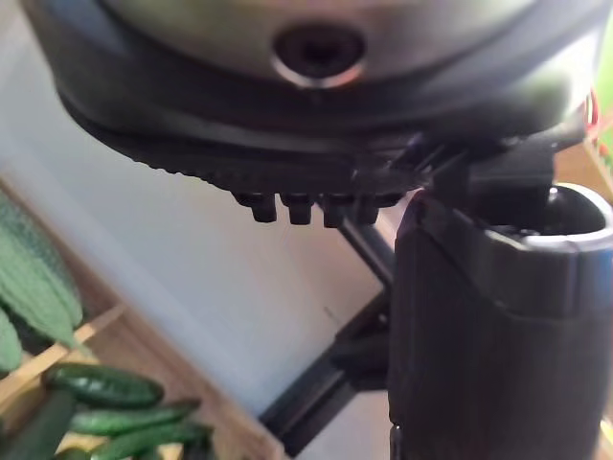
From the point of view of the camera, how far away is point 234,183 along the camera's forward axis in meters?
0.07

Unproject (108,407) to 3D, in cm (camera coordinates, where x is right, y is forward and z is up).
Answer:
(-25.7, 35.0, -19.8)

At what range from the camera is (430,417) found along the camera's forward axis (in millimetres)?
64

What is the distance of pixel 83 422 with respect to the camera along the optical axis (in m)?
0.32

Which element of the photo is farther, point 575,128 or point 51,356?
point 51,356

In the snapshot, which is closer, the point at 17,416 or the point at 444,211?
the point at 444,211

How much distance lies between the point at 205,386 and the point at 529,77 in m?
0.60

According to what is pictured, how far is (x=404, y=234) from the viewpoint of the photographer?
0.06 metres

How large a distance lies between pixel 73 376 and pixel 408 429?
408 mm

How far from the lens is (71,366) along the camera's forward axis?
330mm

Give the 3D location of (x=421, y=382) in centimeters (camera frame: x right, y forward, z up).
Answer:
(2.3, 6.3, -3.0)

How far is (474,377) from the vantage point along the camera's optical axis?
0.05 meters

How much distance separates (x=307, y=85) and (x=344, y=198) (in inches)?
2.15

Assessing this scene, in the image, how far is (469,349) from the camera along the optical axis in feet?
0.17

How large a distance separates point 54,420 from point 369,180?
0.40 meters

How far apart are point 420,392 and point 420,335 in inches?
0.54

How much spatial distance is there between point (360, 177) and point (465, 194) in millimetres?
22

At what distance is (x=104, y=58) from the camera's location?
39mm

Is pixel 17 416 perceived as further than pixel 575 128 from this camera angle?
Yes

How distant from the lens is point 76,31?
0.04 m

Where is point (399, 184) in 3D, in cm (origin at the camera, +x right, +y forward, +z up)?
(2.0, 6.9, 1.5)
